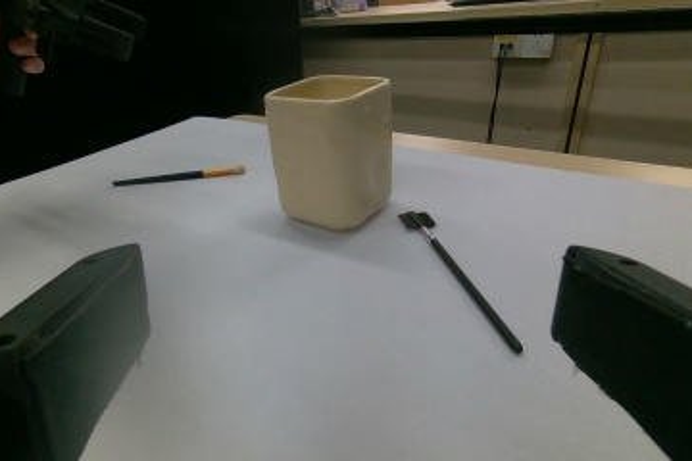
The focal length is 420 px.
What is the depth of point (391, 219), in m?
0.362
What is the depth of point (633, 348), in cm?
6.9
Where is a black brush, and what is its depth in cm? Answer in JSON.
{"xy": [466, 283], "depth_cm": 27.3}
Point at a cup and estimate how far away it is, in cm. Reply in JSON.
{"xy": [333, 152], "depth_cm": 31.0}
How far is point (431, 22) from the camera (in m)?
1.068
